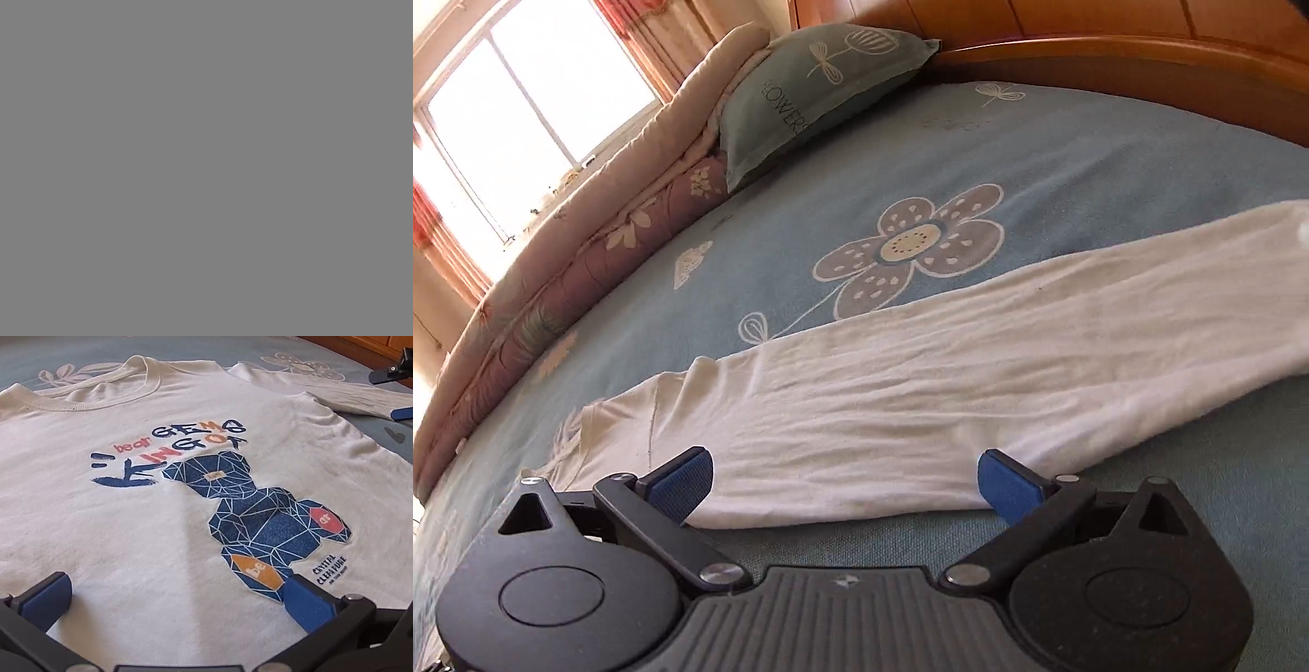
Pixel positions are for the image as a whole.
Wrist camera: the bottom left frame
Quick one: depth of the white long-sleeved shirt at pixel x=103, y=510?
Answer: roughly 18.6 centimetres
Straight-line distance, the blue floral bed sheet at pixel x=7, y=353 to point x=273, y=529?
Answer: roughly 49.0 centimetres
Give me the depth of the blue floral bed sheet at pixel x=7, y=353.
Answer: roughly 41.3 centimetres
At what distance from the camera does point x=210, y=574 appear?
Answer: roughly 16.0 centimetres
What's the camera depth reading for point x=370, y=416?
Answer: roughly 41.1 centimetres
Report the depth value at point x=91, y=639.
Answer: roughly 12.4 centimetres
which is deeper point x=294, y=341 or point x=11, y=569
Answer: point x=294, y=341
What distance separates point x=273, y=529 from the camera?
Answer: roughly 20.0 centimetres
